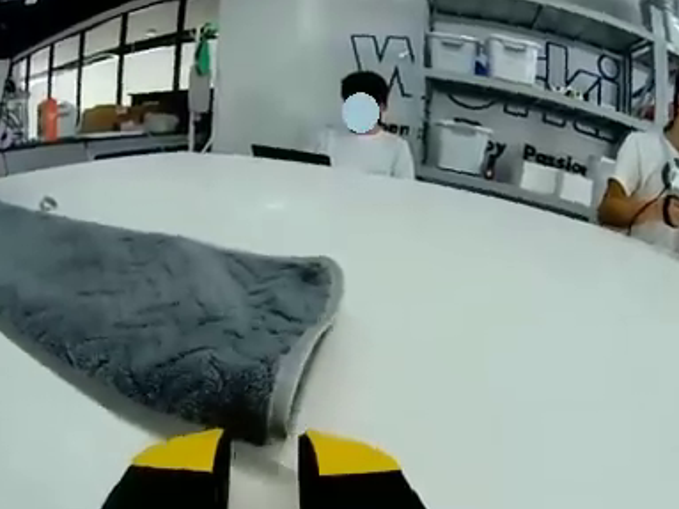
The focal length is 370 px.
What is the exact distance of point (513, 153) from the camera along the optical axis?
2.312 metres

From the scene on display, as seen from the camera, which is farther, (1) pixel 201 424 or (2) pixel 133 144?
(2) pixel 133 144

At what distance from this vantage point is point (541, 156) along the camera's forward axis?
219.9 centimetres

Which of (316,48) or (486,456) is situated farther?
(316,48)

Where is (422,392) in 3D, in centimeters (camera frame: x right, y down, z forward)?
(4.4, 6.9, 17.7)

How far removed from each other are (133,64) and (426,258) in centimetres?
468.9

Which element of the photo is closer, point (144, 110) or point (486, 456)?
point (486, 456)

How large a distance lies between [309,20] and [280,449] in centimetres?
293.0

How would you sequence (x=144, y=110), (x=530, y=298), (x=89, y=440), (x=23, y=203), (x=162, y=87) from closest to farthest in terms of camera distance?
(x=89, y=440)
(x=530, y=298)
(x=23, y=203)
(x=144, y=110)
(x=162, y=87)

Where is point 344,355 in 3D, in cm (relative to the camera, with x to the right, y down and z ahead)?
(0.4, 5.5, 20.1)

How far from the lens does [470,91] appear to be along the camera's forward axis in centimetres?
227.6

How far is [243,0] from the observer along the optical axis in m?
2.440

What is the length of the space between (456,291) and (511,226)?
1.179 ft

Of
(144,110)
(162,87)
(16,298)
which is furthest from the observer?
(162,87)

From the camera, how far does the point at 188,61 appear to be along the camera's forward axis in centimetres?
336.5

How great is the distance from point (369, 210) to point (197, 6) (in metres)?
3.954

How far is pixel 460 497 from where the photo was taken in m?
0.116

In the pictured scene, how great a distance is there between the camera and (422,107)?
241.9 cm

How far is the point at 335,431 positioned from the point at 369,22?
2.808 metres

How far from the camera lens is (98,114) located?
8.123ft

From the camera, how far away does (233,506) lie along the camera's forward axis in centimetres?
10.2

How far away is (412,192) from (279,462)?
0.713 meters

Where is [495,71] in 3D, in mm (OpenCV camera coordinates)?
(908, -984, 1767)
